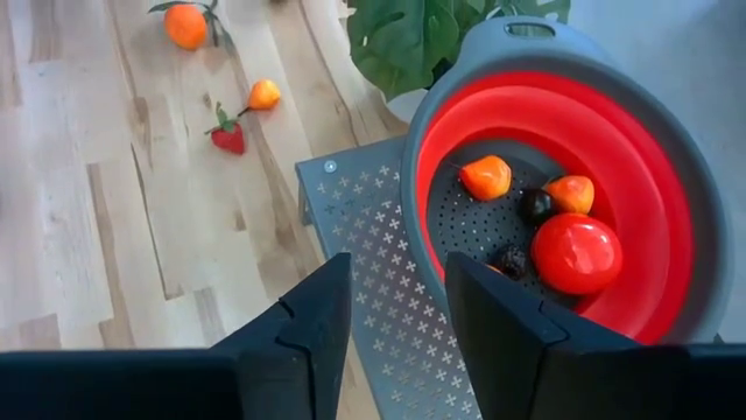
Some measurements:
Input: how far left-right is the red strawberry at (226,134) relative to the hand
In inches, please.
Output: 6.2 in to the left
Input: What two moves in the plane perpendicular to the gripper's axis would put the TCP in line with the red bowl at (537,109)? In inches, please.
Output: 4.2 in to the right; 1.1 in up
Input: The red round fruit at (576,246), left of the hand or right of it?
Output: Right
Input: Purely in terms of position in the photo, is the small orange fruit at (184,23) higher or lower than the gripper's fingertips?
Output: Higher
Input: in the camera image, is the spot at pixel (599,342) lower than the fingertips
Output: Yes
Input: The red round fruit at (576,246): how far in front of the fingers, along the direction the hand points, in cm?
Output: 12.0 cm
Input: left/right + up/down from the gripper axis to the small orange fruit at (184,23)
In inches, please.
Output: 8.3 in to the left; 3.9 in up
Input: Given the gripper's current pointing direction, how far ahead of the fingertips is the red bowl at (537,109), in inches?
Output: 6.9 in
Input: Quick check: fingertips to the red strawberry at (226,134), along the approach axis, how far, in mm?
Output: 289 mm
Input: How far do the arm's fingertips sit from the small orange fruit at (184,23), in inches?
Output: 16.6 in
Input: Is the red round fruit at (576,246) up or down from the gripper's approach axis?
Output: Down
